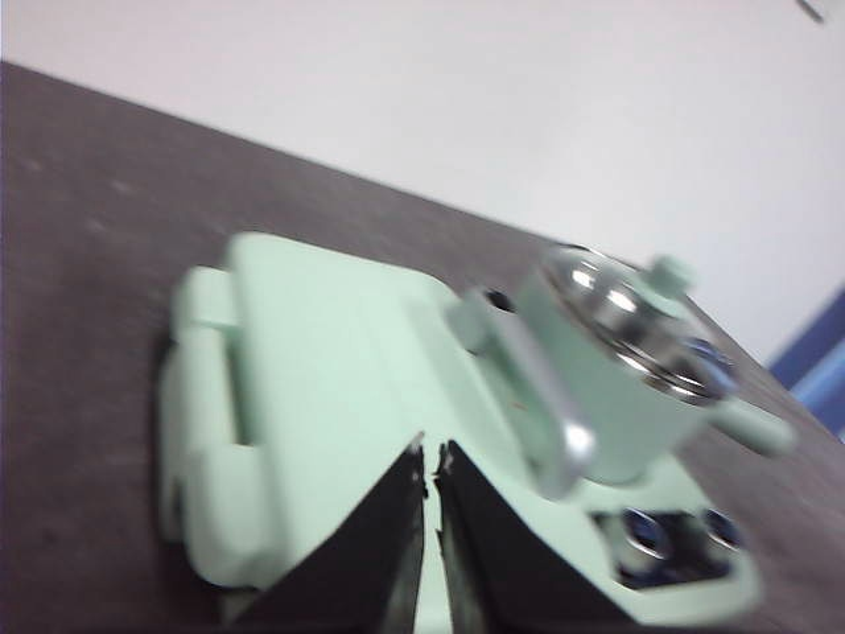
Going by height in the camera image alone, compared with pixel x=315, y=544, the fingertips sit higher.
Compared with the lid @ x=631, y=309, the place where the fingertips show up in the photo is lower.
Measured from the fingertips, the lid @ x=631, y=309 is 298mm away.
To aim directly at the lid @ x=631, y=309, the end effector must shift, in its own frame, down.
